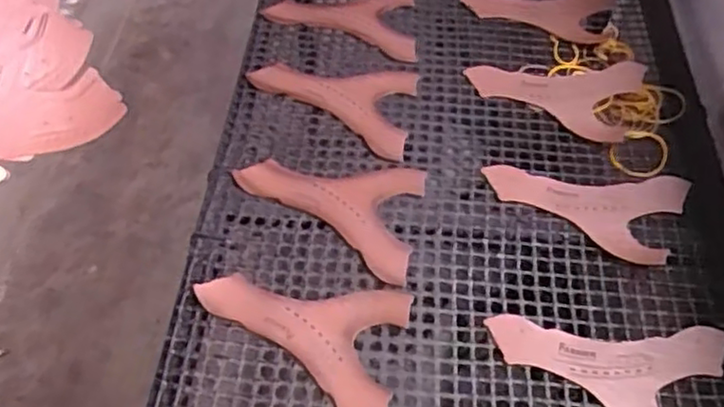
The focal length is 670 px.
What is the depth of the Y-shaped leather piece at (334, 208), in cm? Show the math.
Edge pixels: (261, 162), (423, 195)
Real size ~ 18.6 cm
Size in pixels = sqrt((423 - 261)**2 + (195 - 162)**2) = 165 px
Distance = focal length * real size / size in pixels = 670 * 18.6 / 165 = 75.5 cm
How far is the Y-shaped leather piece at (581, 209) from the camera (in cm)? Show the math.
Edge pixels: (481, 172), (690, 185)
Real size ~ 24.0 cm
Size in pixels = sqrt((690 - 481)**2 + (185 - 172)**2) = 209 px
Distance = focal length * real size / size in pixels = 670 * 24.0 / 209 = 76.9 cm
